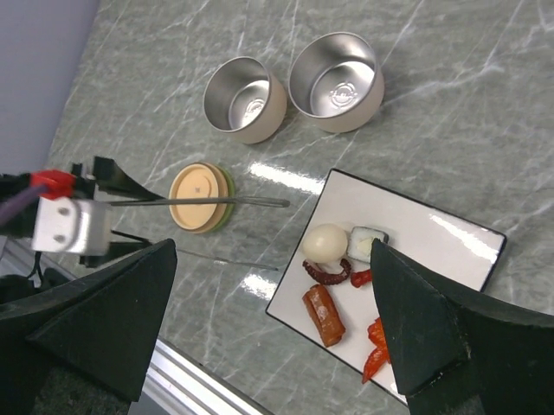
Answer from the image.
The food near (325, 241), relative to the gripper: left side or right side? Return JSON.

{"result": "right"}

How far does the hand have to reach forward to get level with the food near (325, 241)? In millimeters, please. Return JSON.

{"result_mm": 149}

